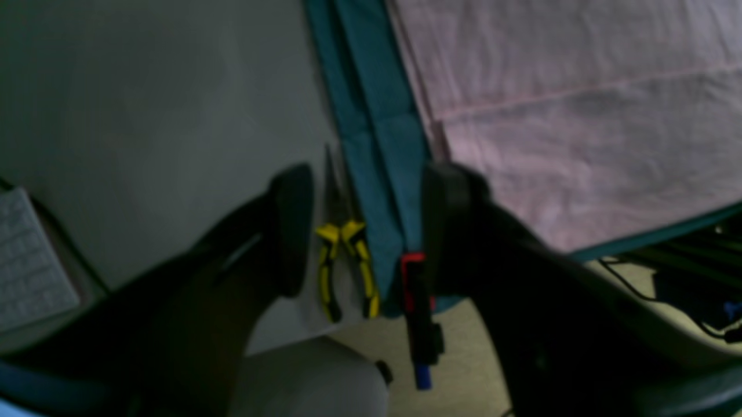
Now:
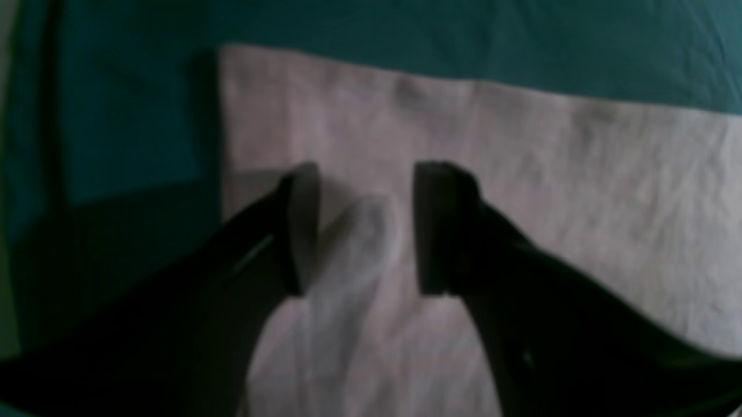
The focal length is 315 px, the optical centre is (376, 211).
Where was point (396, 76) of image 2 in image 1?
out of view
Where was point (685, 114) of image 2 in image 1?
out of view
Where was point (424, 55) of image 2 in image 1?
out of view
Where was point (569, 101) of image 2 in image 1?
out of view
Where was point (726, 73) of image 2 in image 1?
out of view
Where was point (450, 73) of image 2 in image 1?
out of view
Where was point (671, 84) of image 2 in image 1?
out of view
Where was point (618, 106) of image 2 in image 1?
out of view
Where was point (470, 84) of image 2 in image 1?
out of view
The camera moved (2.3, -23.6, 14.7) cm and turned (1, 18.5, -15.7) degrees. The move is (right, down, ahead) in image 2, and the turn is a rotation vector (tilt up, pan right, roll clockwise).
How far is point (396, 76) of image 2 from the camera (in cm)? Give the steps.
Match in image 1: out of view, so can't triangulate
Depth ≈ 12.9 cm
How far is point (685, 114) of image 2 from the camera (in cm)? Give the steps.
Match in image 1: out of view, so can't triangulate
Depth ≈ 17.6 cm
